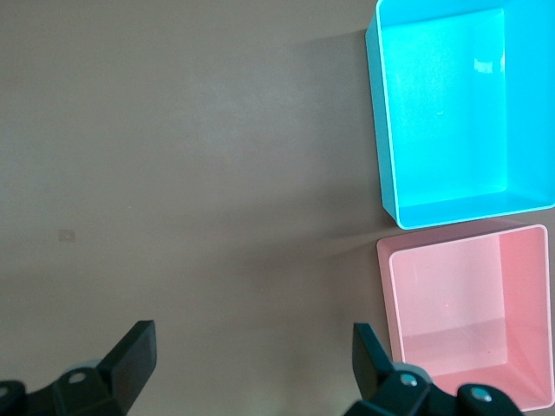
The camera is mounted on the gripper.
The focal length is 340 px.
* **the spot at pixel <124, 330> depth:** 63 centimeters
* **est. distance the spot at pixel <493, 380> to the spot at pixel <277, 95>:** 65 centimeters
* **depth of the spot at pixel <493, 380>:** 62 centimeters
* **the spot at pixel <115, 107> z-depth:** 56 centimeters
